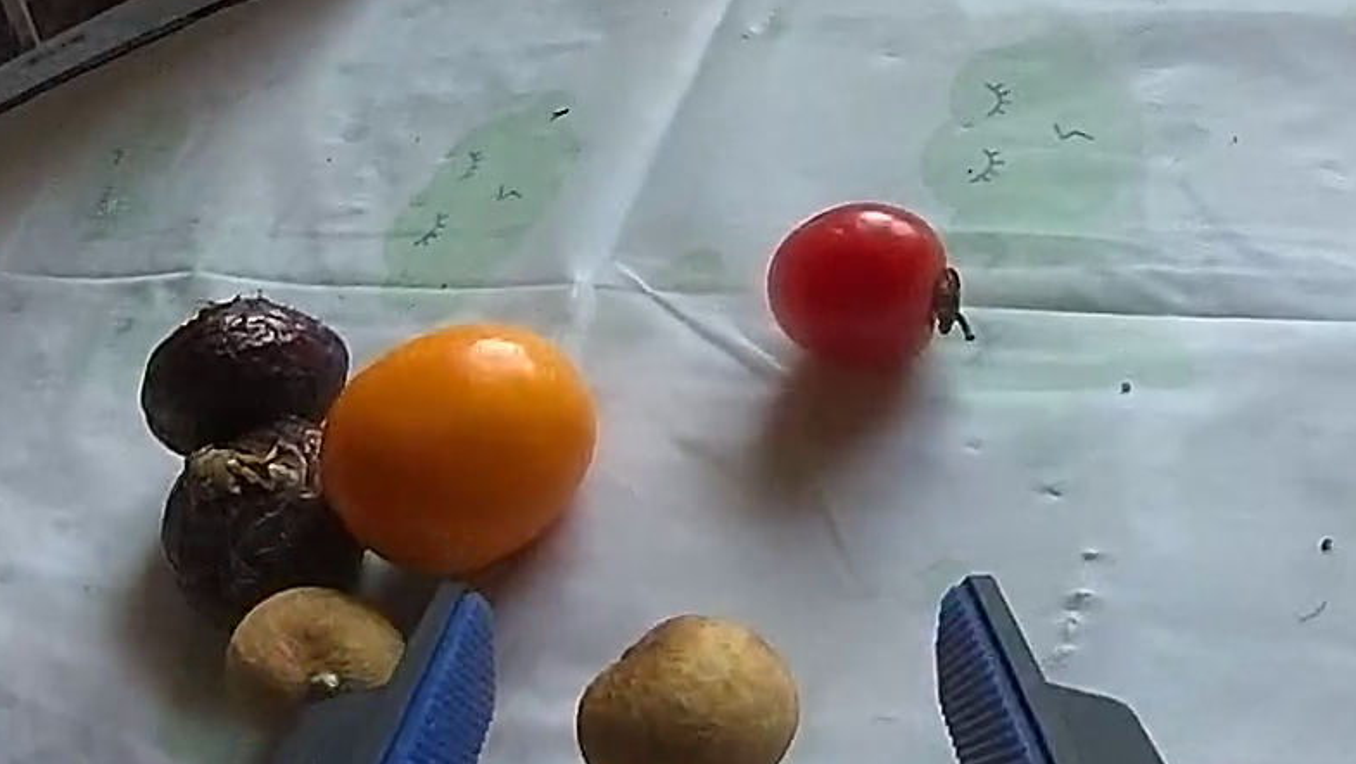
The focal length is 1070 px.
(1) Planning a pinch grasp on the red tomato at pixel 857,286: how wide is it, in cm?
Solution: 3.0 centimeters
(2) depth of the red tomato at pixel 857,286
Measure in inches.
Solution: 6.5 inches
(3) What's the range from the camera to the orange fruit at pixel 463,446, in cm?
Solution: 15.3 centimeters
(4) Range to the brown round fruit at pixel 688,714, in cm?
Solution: 12.4 centimeters
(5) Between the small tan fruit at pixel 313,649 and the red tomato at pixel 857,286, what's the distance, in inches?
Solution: 3.9 inches
